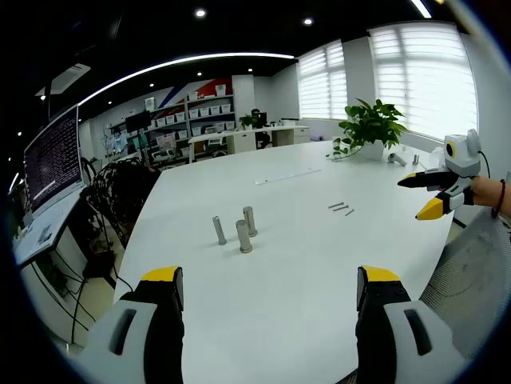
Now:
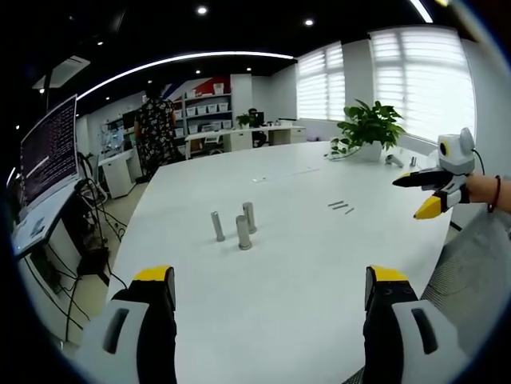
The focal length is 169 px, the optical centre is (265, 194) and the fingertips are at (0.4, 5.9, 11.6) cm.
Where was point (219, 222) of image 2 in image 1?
[221, 226]
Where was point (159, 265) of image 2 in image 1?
[167, 265]
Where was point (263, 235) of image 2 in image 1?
[264, 238]
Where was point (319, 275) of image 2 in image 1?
[318, 277]
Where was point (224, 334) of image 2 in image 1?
[226, 334]
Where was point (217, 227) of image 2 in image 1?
[219, 231]
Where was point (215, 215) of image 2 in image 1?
[216, 220]
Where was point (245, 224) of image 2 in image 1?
[245, 228]
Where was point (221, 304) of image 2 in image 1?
[223, 305]
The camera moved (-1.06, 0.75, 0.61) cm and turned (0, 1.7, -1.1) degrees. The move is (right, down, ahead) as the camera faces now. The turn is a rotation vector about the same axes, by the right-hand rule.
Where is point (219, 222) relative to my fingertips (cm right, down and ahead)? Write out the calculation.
Same point in image 1: (221, 226)
Lens distortion: small
Corrected for the turn = (221, 226) rotated by (0, -1.7, 1.1) degrees = (215, 225)
Parallax in x = 215 - 219 = -4 px, too small to triangulate
Depth ≈ 31.4 cm
Right of the camera ≈ -8.9 cm
Down from the camera ≈ 5.3 cm
From the fingertips = (right, down, depth) - fingertips = (-8.9, 5.3, 31.4) - (0.4, 5.9, 11.6) = (-9.3, -0.6, 19.8) cm
Would the fingertips close on that exact spot? no
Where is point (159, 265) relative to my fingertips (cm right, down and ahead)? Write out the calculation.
Same point in image 1: (167, 265)
Lens distortion: too large to triangulate
Depth ≈ 25.5 cm
Right of the camera ≈ -20.4 cm
Down from the camera ≈ 13.5 cm
From the fingertips = (right, down, depth) - fingertips = (-20.4, 13.5, 25.5) - (0.4, 5.9, 11.6) = (-20.8, 7.6, 13.9) cm
Would the fingertips close on that exact spot? no
